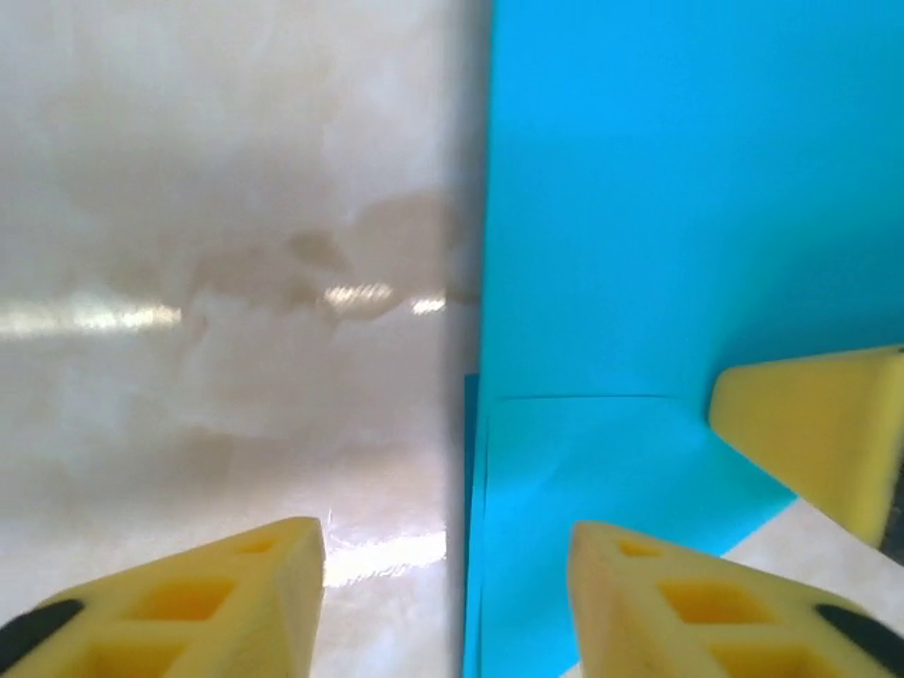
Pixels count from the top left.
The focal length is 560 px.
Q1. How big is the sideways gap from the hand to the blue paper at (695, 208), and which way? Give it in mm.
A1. 62 mm to the right

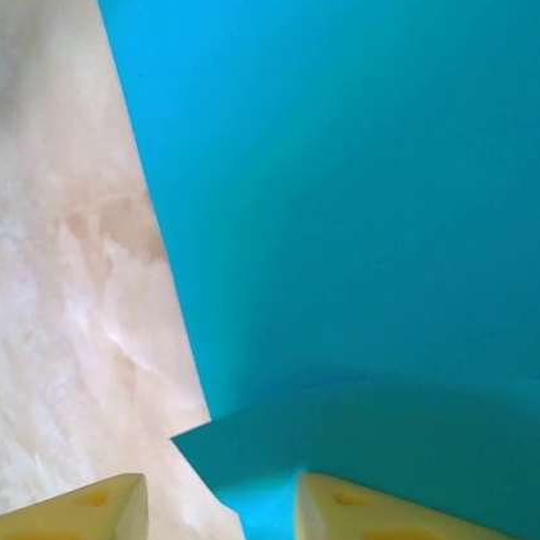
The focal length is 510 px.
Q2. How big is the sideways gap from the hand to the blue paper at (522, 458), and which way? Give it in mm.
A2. 36 mm to the right

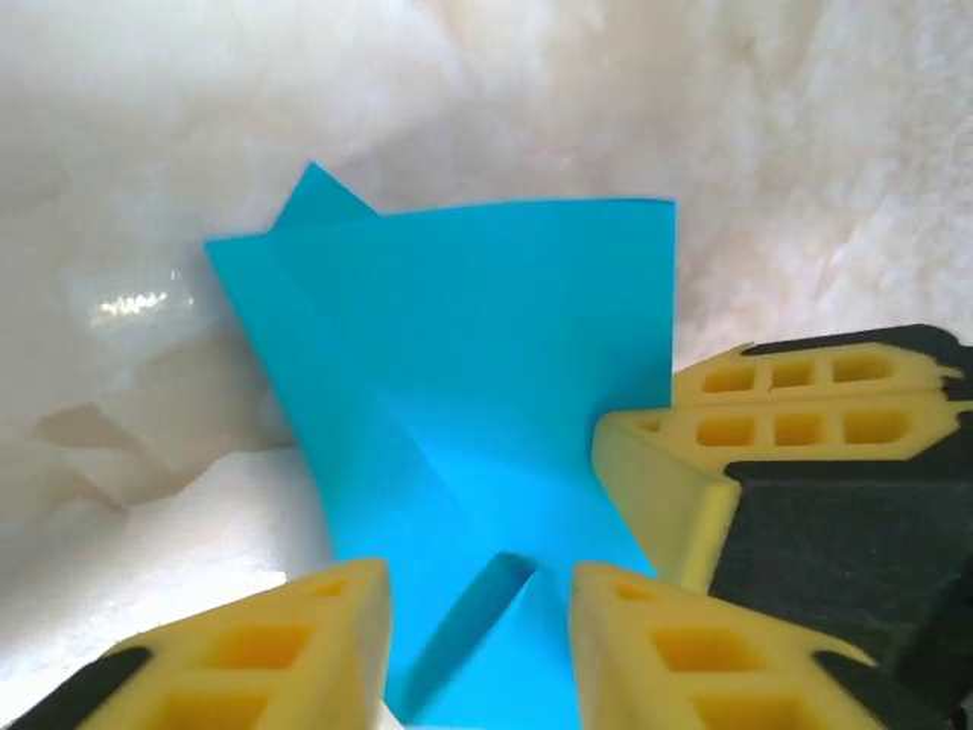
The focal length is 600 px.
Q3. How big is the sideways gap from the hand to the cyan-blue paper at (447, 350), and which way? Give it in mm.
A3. 7 mm to the left

